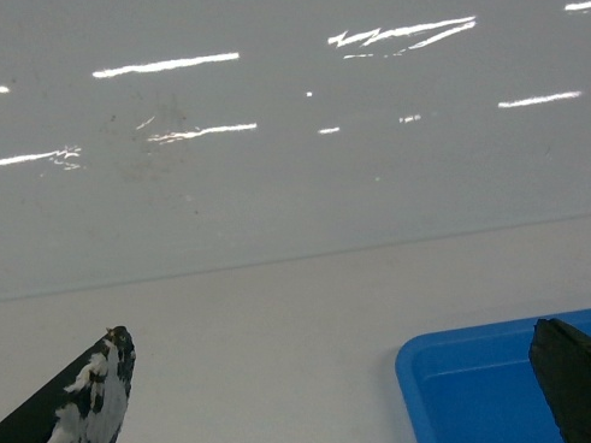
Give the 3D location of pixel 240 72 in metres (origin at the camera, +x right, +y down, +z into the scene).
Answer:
(-0.061, -0.163, 0.533)

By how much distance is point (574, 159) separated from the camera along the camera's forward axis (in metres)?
0.579

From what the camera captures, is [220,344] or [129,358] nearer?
[129,358]

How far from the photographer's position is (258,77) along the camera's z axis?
535 mm

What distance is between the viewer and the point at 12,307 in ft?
1.814

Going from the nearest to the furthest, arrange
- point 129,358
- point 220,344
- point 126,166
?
point 129,358 < point 220,344 < point 126,166

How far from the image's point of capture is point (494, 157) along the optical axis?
572mm

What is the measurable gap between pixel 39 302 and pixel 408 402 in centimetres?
43.0

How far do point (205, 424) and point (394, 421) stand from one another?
159 mm

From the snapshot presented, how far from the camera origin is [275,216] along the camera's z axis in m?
0.575

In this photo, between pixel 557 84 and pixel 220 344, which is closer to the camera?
pixel 220 344

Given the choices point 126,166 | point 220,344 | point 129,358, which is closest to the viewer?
point 129,358

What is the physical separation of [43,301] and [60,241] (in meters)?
0.072

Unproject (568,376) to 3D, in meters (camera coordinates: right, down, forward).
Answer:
(0.051, 0.029, 0.090)

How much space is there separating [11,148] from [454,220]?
0.517m

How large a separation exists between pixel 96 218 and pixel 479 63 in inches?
18.55

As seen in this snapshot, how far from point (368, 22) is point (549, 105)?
9.13 inches

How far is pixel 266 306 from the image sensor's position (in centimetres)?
51.8

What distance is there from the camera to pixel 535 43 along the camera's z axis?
21.43 inches

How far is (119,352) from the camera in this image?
3.54 inches

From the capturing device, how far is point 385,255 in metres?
0.562

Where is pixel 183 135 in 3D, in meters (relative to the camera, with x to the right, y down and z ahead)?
(-0.126, -0.097, 0.546)
